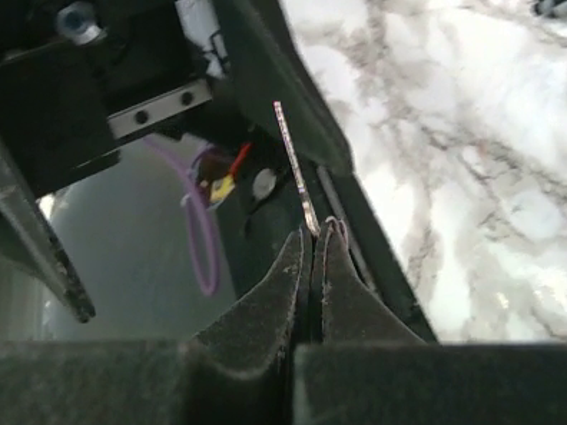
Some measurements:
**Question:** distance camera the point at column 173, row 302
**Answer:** 59.4 centimeters

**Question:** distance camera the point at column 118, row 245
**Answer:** 74.4 centimeters

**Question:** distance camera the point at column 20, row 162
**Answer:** 20.3 centimeters

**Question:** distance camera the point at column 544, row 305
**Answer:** 29.1 centimeters

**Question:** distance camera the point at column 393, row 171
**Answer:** 40.3 centimeters

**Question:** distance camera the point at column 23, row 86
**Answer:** 19.3 centimeters

